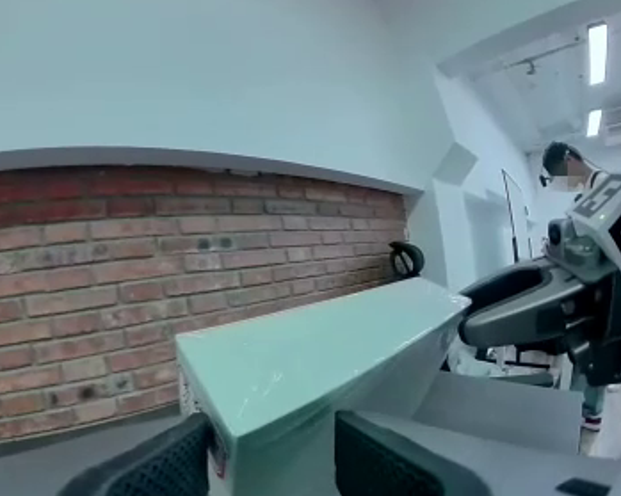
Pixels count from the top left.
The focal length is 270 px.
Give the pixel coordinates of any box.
<308, 354>
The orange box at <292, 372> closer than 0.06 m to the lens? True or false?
I don't see an orange box.
